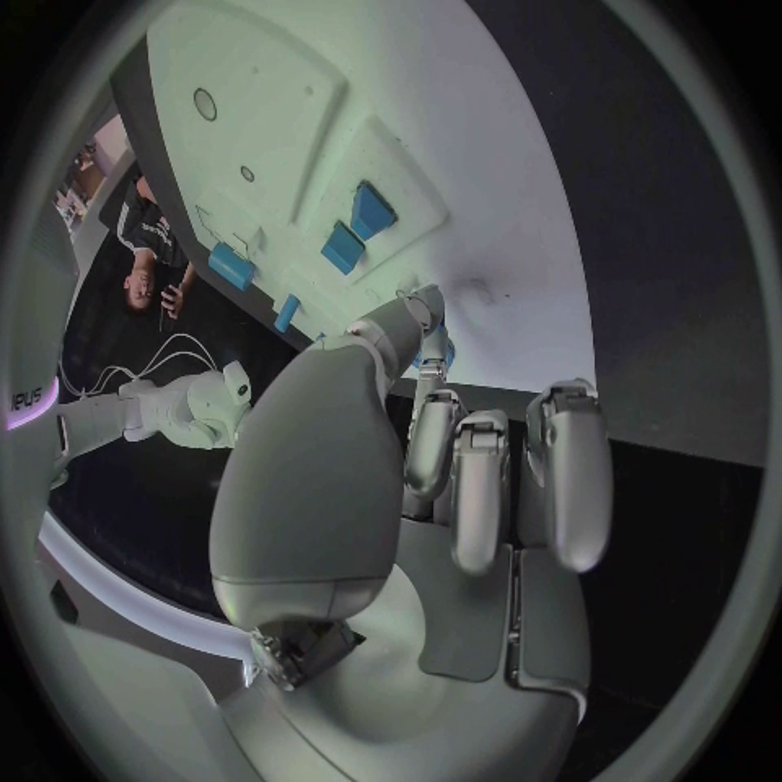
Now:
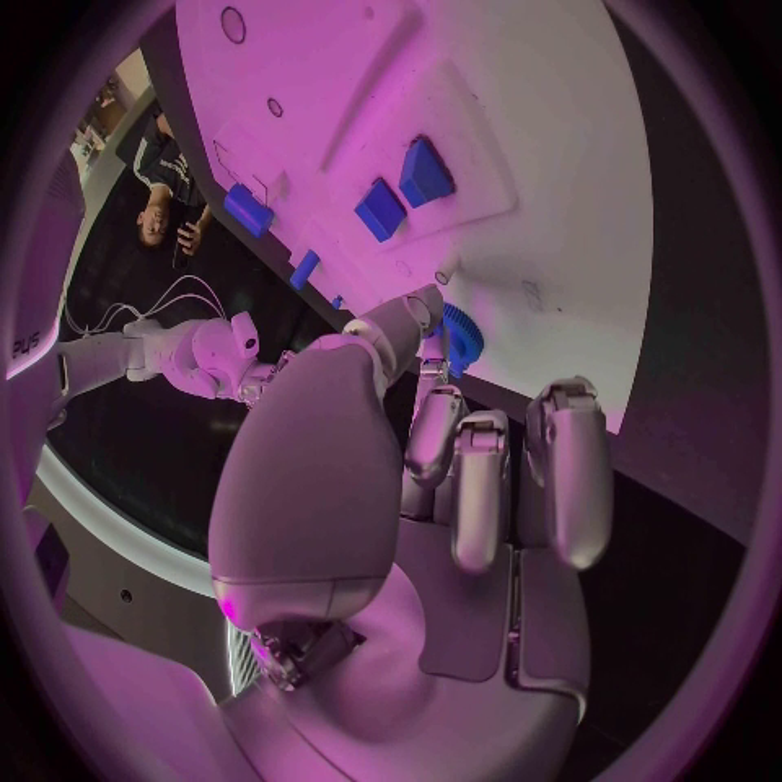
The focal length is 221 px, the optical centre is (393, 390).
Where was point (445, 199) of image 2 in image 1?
[391, 228]
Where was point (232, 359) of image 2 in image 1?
[226, 407]
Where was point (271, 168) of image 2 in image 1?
[249, 226]
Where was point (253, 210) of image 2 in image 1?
[236, 266]
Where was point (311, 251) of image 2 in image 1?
[292, 295]
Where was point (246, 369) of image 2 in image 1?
[241, 415]
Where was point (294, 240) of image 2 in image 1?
[275, 288]
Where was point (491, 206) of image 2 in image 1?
[427, 223]
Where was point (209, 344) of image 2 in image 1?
[203, 395]
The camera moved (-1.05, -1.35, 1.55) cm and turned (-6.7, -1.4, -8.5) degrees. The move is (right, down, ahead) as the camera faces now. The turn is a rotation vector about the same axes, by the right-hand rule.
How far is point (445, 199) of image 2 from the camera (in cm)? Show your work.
In image 1: (391, 228)
Lens distortion: too large to triangulate
Estimated depth: about 8.4 cm
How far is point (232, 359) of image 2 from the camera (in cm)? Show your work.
In image 1: (226, 407)
Lens distortion: too large to triangulate
Estimated depth: about 28.0 cm
